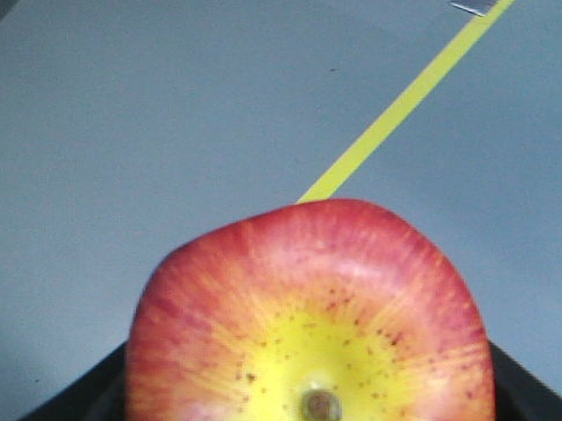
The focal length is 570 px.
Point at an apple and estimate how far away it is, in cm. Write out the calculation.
Location: (310, 372)
Endpoints: (127, 362), (491, 362)
Apparent size = 491 - 127 = 364 px
Actual size ≈ 6.1 cm
Depth = focal length · actual size / apparent size = 570 · 6.1 / 364 = 9.6 cm
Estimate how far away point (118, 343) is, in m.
1.263
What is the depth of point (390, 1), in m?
1.741
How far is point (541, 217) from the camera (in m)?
1.287
